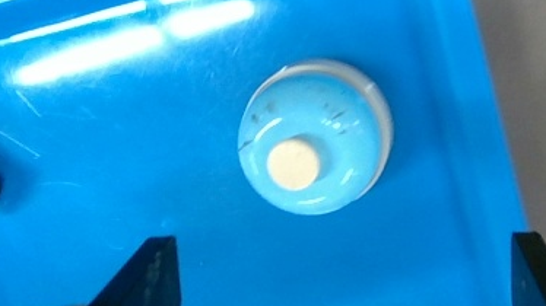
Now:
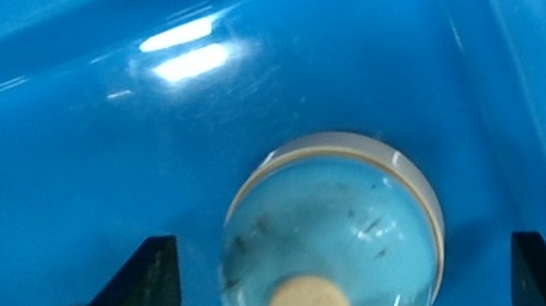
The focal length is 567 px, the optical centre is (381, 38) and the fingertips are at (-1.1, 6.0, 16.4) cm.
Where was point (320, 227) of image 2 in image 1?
[305, 112]
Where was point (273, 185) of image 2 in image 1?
[279, 85]
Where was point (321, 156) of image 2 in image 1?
[312, 72]
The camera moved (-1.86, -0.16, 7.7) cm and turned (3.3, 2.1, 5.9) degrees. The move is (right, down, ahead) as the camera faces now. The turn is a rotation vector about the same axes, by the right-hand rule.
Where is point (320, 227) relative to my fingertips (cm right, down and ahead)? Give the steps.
Same point in image 1: (305, 112)
Lens distortion: small
Without the rotation = (305, 112) rotated by (-3.3, -2.1, -5.9) degrees = (293, 155)
Disparity in y = 155 - 227 = -72 px
Pixels from centre = 155 - 38 = 117 px
Depth = (focal length * move down - pixels from centre * move ahead) / disparity = (567 * (-0.16) - 117 * 7.7) / (-72) = (-90.72 - 900.9) / (-72) = -991.62 / (-72) = 13.8 cm
Right of the camera = (x - centre x) * depth / focal length = (320 - 381) * 13.8 / 567 = -1.5 cm
Down from the camera = (y - centre y) * depth / focal length = (227 - 38) * 13.8 / 567 = 4.6 cm
Offset = (right, down, depth) - fingertips = (-1.5, 4.6, 13.8) - (-1.1, 6.0, 16.4) = (-0.4, -1.4, -2.6) cm
Between the fingers? maybe
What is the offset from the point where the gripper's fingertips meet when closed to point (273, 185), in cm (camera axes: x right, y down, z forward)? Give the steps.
Same point in image 1: (279, 85)
Lens distortion: small
Without the rotation = (279, 85) rotated by (-3.3, -2.1, -5.9) degrees = (264, 130)
Disparity in y = 130 - 185 = -55 px
Pixels from centre = 130 - 38 = 92 px
Depth = (focal length * move down - pixels from centre * move ahead) / disparity = (567 * (-0.16) - 92 * 7.7) / (-55) = (-90.72 - 708.4) / (-55) = -799.12 / (-55) = 14.5 cm
Right of the camera = (x - centre x) * depth / focal length = (273 - 381) * 14.5 / 567 = -2.8 cm
Down from the camera = (y - centre y) * depth / focal length = (185 - 38) * 14.5 / 567 = 3.8 cm
Offset = (right, down, depth) - fingertips = (-2.8, 3.8, 14.5) - (-1.1, 6.0, 16.4) = (-1.7, -2.2, -1.9) cm
Between the fingers? no
